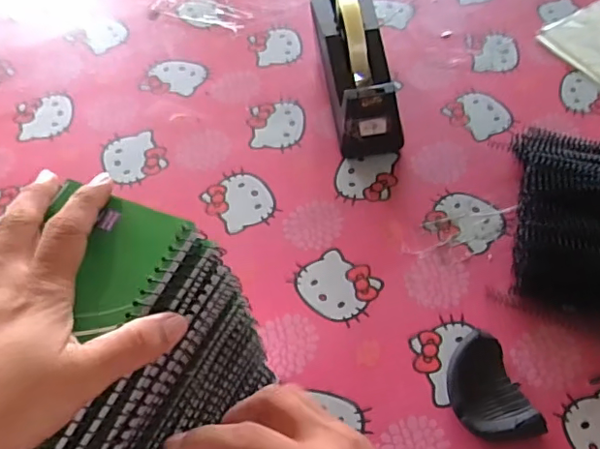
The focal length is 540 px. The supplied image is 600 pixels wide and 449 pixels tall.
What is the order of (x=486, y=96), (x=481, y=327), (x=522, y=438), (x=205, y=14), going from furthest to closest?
(x=205, y=14)
(x=486, y=96)
(x=481, y=327)
(x=522, y=438)

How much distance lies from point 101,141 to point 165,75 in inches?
5.19

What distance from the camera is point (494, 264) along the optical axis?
21.63 inches

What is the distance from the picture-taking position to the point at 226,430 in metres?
0.246

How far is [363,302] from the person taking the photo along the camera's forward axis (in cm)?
54.8

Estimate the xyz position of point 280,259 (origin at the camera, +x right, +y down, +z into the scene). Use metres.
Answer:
(-0.019, 0.039, 0.588)

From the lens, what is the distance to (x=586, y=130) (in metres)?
0.634

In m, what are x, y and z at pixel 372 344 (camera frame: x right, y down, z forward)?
(0.073, 0.118, 0.523)

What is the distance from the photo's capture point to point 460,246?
57.1 cm

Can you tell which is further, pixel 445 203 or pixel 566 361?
pixel 445 203

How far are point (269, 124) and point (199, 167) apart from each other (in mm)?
106

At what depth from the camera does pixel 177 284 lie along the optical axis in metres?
0.278

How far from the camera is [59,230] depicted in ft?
0.876

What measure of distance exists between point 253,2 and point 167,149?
304 mm

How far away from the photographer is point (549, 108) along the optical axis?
0.662m

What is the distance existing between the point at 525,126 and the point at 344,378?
381 millimetres

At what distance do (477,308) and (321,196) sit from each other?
0.218m

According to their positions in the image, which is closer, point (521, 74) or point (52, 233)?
point (52, 233)

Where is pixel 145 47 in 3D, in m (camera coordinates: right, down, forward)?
(-0.215, -0.250, 0.816)

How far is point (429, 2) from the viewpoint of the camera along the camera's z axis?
31.94 inches

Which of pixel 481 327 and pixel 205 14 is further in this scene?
pixel 205 14

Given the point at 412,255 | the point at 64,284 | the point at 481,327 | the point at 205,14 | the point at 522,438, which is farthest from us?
the point at 205,14
